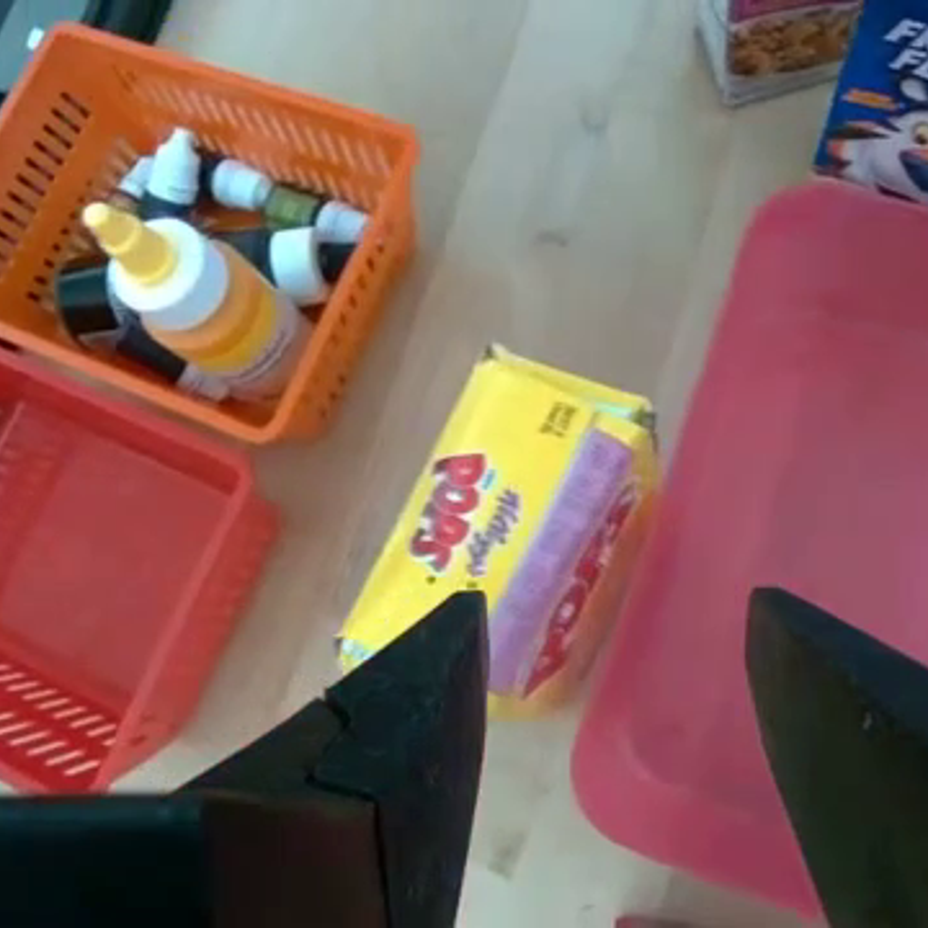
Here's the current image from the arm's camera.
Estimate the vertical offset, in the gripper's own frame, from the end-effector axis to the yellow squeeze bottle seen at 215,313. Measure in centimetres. 2 up
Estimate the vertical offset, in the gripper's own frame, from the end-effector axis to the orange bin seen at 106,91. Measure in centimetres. 8 up
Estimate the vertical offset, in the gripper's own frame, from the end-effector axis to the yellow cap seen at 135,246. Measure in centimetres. 4 up
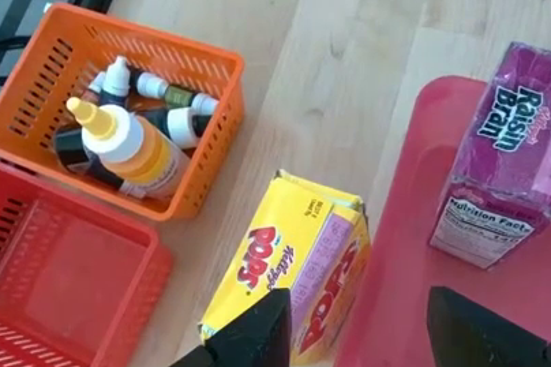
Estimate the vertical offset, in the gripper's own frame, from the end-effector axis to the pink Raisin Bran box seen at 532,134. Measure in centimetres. 3 up
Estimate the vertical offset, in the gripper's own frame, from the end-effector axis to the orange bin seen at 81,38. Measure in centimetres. 7 up
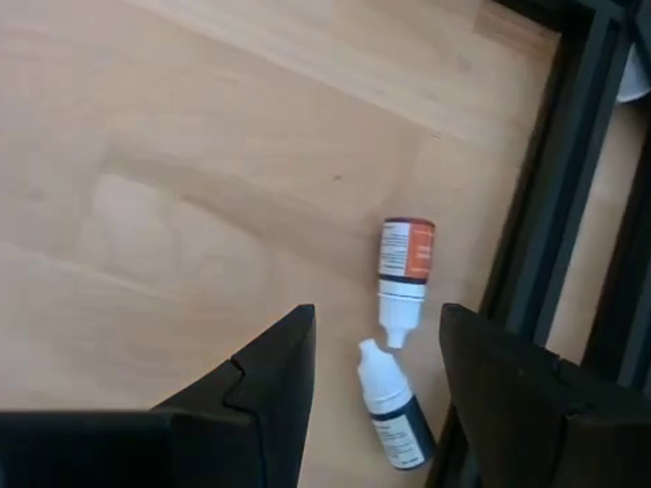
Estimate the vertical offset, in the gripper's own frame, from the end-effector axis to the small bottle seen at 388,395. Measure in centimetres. 6 down
